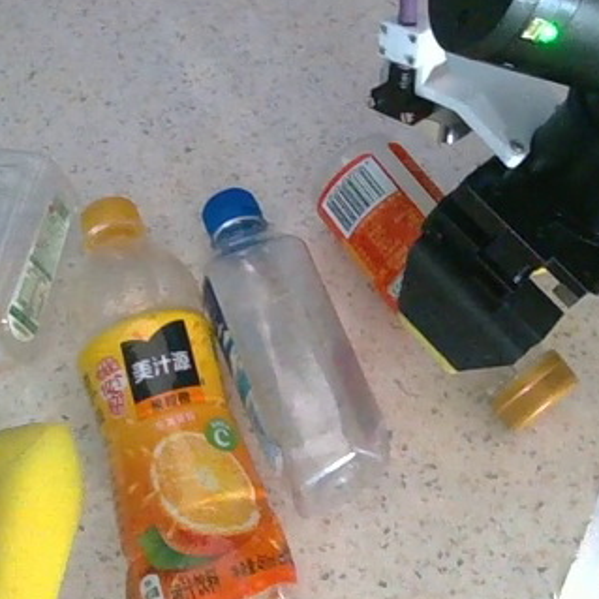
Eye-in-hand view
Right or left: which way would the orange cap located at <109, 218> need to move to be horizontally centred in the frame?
right
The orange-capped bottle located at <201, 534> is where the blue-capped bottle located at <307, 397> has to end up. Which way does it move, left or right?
left
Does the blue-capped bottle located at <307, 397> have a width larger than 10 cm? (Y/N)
N
